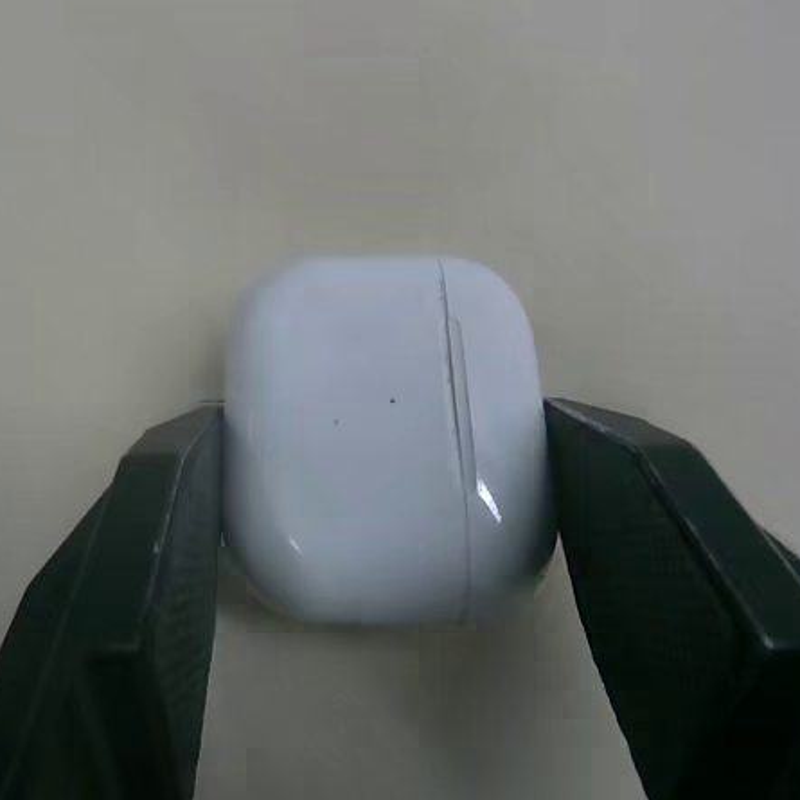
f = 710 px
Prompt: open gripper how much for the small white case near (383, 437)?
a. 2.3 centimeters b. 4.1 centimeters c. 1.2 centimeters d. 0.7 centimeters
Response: b. 4.1 centimeters

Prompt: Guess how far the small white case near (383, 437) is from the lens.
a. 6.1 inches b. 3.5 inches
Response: b. 3.5 inches

